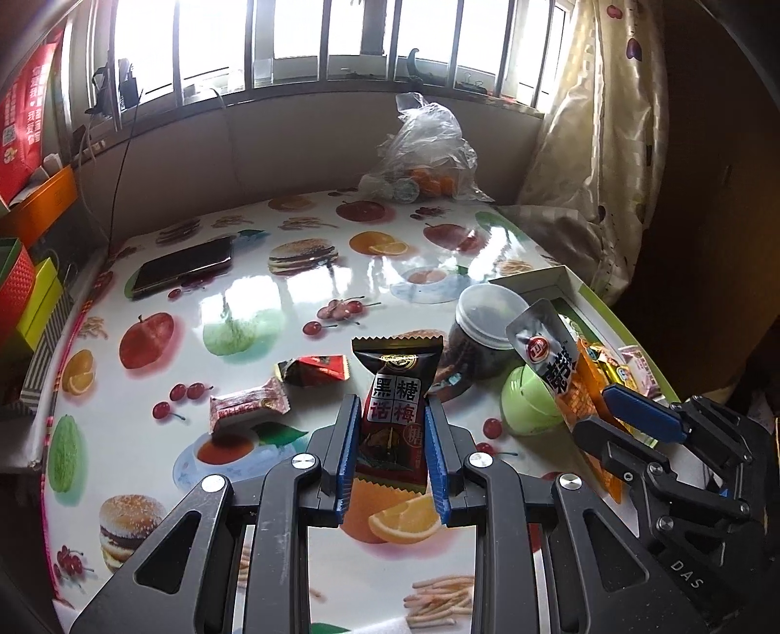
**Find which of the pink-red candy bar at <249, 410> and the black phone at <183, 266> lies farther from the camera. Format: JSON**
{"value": "black phone"}

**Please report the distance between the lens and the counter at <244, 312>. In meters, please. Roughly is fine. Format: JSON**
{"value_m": 0.28}

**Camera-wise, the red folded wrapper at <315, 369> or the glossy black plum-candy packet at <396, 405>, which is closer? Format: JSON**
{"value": "glossy black plum-candy packet"}

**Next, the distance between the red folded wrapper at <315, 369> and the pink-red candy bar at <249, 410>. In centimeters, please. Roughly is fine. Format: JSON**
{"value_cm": 6}

